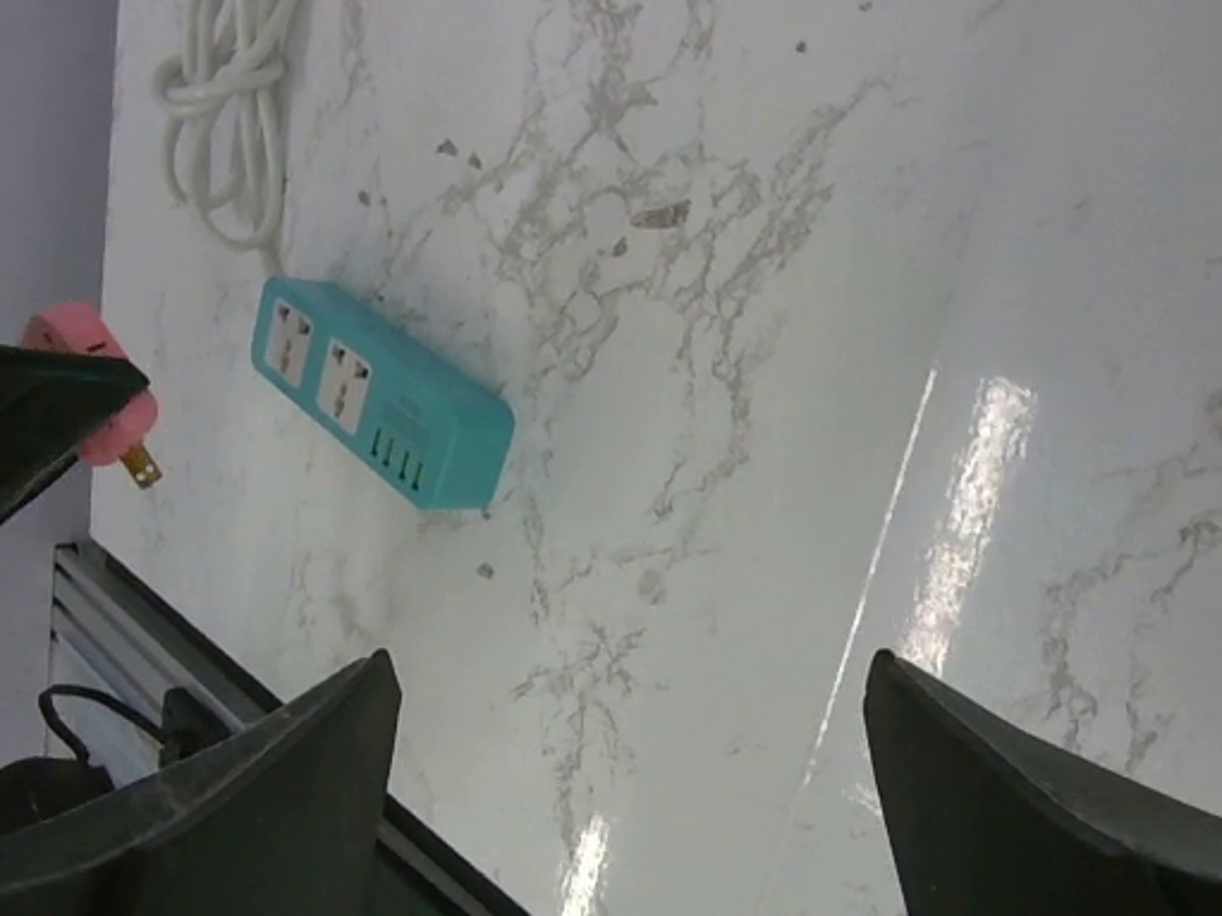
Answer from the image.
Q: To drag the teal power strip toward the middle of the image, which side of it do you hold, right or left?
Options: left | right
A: right
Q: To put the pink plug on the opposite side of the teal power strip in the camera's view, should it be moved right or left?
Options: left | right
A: right
